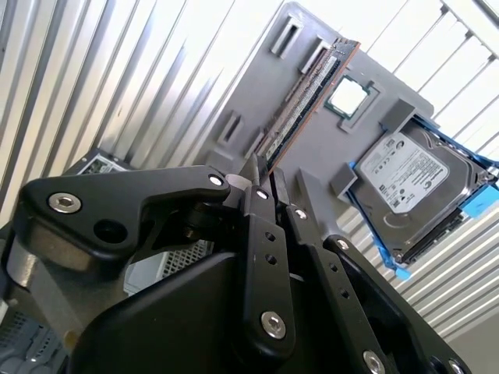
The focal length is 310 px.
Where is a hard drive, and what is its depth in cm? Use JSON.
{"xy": [416, 181], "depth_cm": 28.1}
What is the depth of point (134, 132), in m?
0.366
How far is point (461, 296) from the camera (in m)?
0.516
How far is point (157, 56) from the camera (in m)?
0.326
